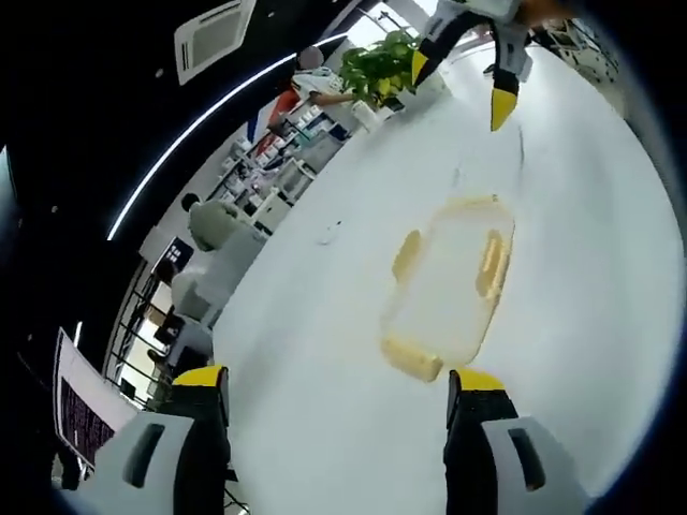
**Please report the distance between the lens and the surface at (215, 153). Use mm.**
Its depth is about 4649 mm.

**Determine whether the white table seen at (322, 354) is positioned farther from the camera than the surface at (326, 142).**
No.

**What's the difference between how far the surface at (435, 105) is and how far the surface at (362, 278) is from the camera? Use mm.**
My estimate is 228 mm.

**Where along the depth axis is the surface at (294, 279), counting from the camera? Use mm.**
Roughly 497 mm from the viewpoint.

